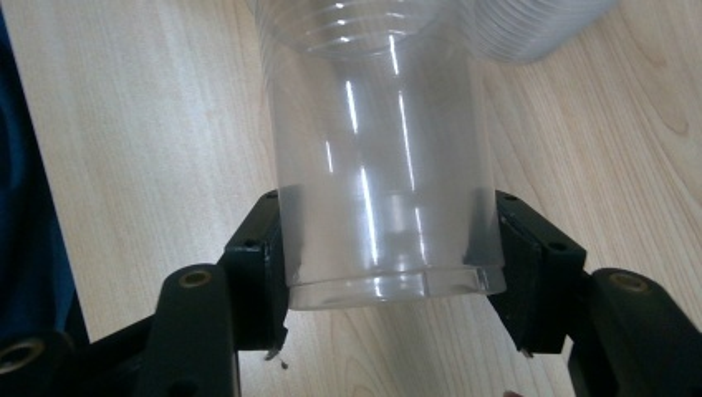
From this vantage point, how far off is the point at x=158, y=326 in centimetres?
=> 5 cm
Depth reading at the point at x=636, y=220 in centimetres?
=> 20 cm
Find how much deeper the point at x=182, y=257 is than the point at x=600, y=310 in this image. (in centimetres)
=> 13 cm
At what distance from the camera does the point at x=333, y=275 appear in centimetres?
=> 7 cm
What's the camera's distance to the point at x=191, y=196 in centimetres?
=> 19 cm
